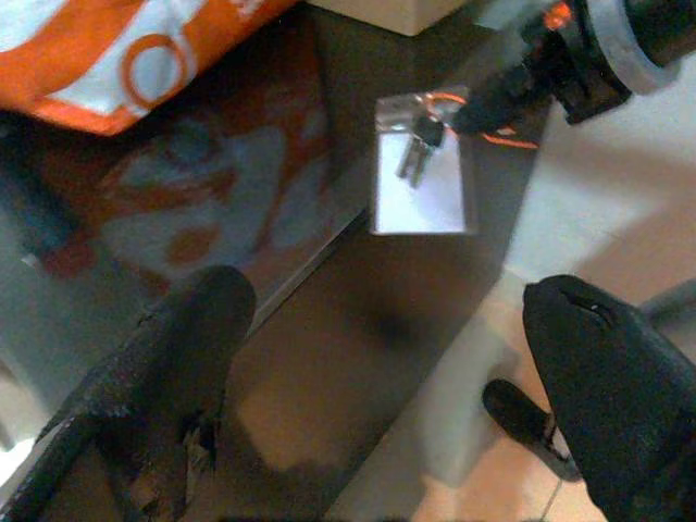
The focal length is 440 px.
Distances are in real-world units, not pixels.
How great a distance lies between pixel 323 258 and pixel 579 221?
0.579 m

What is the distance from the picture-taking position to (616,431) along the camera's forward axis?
0.229 feet

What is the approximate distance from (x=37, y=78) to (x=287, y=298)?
0.258 meters

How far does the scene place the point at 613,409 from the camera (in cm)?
7.1

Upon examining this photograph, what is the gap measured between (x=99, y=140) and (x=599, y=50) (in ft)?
1.106

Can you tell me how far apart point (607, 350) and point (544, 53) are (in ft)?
0.671

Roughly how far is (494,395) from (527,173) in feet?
1.218

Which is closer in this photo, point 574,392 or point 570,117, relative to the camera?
point 574,392

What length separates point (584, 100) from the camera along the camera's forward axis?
0.236 meters

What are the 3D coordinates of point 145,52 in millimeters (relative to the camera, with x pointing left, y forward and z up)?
(163, 347, 164)

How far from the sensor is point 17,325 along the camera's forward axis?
24.7cm

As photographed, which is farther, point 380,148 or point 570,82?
point 380,148

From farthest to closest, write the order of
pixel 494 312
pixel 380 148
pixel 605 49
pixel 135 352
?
pixel 494 312, pixel 380 148, pixel 605 49, pixel 135 352

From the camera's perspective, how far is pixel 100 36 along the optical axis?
32.5 centimetres

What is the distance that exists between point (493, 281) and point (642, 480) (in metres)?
0.801

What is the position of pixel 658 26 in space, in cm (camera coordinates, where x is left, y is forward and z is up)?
(-13.3, 19.2, 10.2)

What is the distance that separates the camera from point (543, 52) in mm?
227

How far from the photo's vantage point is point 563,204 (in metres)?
0.705

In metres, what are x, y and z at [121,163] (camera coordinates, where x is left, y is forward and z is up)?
(0.171, 0.328, 0.073)

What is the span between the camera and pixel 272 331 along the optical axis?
281mm

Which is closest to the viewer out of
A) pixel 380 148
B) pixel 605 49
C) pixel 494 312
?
pixel 605 49

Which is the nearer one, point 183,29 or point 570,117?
point 570,117

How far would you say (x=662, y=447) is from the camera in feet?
0.201
